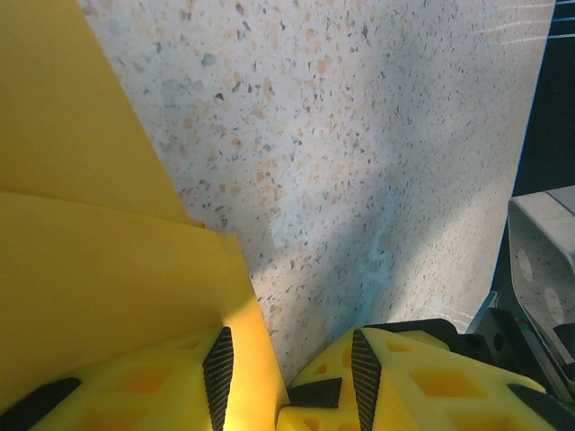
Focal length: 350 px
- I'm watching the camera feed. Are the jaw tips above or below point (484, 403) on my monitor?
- In the 2D image, the jaw tips are above point (484, 403).
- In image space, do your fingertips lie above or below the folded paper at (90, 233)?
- The fingertips appear below the folded paper at (90, 233) in the photo.
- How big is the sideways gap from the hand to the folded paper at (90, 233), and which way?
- Close to 0.037 metres to the left.
